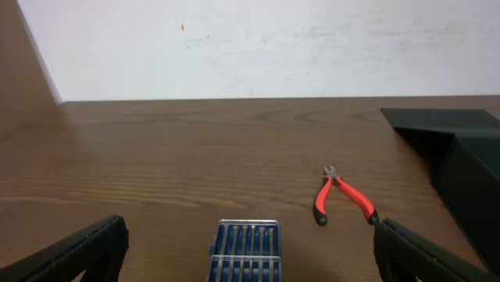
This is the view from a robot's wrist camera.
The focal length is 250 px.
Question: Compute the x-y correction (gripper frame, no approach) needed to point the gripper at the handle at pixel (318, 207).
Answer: It's 7.9 cm right and 13.2 cm down in the gripper's frame.

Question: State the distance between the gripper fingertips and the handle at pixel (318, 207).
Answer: It's 22.7 cm.

